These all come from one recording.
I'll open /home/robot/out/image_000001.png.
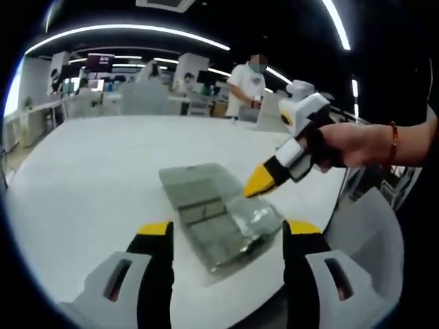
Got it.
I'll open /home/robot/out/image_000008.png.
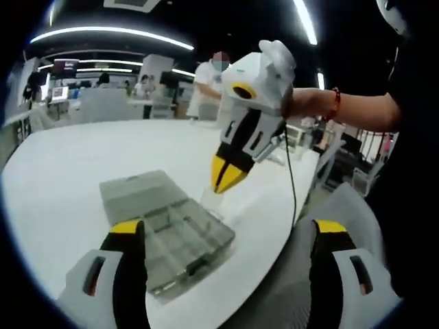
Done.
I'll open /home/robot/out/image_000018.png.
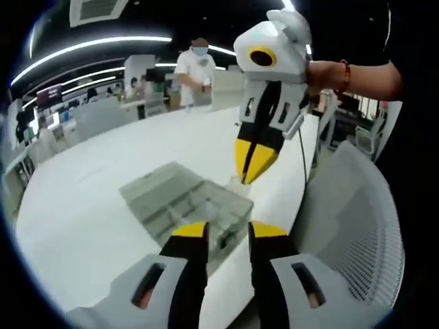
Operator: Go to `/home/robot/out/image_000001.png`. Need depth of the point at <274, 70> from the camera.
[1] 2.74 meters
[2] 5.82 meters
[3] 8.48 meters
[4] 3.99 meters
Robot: [4]
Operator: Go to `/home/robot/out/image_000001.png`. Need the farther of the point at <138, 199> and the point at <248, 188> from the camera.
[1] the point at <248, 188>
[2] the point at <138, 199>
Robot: [2]
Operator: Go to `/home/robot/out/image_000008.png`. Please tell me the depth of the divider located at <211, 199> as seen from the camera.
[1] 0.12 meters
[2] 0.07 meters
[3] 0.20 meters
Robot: [3]
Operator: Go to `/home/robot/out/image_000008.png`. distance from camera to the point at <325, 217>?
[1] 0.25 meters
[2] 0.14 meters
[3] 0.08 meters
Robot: [1]
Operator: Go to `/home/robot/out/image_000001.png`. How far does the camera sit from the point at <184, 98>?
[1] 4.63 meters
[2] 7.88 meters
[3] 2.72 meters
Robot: [3]
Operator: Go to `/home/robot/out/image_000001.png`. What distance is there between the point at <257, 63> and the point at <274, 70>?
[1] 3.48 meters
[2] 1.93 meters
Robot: [1]
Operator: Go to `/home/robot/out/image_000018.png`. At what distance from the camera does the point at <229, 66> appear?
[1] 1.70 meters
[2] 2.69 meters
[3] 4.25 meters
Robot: [3]
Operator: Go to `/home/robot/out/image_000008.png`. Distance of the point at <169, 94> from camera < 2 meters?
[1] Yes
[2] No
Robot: [2]
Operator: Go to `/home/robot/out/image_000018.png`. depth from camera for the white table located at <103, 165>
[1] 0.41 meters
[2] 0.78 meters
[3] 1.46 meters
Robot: [1]
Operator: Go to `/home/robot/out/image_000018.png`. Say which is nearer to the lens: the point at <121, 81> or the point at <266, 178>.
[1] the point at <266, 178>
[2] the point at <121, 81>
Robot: [1]
